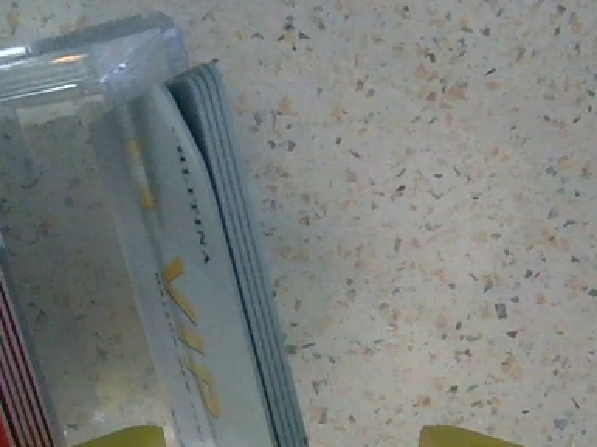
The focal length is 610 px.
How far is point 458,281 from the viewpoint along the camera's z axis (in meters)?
0.164

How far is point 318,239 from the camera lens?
0.512 feet

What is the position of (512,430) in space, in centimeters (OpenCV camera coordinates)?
(6.1, 5.9, 17.4)

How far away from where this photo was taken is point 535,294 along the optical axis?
16.9 centimetres

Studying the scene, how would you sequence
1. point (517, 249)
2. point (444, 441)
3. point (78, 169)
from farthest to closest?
point (517, 249), point (78, 169), point (444, 441)

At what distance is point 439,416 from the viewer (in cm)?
16.9

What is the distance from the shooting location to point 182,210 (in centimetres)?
8.1

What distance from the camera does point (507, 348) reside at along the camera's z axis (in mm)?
170

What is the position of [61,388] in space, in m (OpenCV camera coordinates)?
(-0.060, 0.041, 0.150)

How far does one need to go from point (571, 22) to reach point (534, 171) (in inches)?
1.56

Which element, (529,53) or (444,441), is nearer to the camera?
(444,441)

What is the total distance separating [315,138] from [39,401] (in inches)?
3.53

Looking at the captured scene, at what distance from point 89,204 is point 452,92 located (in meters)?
0.095

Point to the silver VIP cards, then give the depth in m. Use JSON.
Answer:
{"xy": [205, 365], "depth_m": 0.091}

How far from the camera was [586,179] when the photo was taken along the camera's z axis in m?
0.167

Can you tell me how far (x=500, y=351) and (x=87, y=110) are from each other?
0.126m

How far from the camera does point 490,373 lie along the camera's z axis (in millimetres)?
170

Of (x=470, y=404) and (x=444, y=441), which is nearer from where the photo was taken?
(x=444, y=441)
